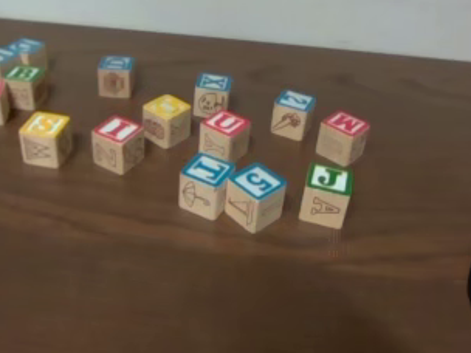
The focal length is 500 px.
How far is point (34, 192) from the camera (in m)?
0.367
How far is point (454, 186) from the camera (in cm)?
39.6
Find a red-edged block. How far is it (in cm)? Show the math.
Location: (225, 129)
Endpoints: (200, 127), (249, 143)
Size in pixels = √((249 - 200)² + (143 - 127)²) = 52 px
Real size ≈ 4.2 cm
Depth = focal length × real size / size in pixels = 500 × 4.2 / 52 = 40.4 cm
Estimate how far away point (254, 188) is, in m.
0.335
